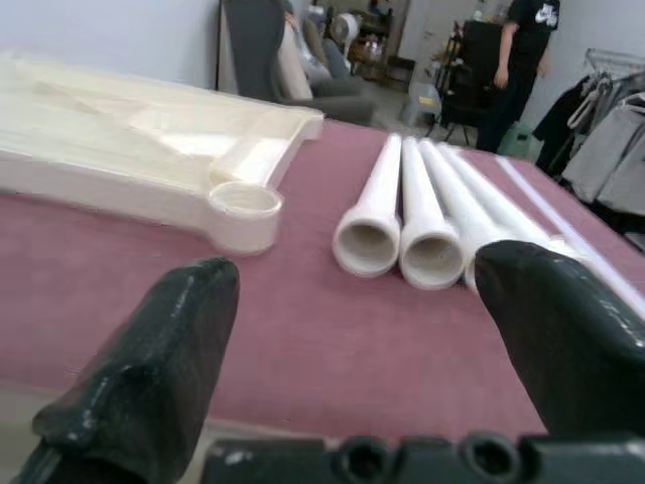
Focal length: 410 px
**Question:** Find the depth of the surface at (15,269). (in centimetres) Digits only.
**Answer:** 27.1

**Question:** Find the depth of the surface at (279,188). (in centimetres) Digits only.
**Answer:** 46.8

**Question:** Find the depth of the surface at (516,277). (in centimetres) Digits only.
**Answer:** 8.5

